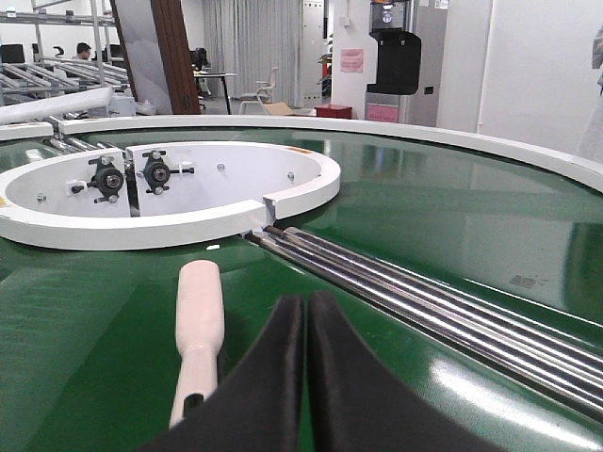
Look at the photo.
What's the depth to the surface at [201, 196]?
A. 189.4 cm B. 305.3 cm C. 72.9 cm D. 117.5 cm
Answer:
D
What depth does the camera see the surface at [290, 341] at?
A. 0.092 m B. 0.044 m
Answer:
A
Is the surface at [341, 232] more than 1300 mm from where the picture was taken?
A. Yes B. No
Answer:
B
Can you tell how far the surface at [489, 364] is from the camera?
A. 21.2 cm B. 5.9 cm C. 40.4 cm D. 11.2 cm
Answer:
C
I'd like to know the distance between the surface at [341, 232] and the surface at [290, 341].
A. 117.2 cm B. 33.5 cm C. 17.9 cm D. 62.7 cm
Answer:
D
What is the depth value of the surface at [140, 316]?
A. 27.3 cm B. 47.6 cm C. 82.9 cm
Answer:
B
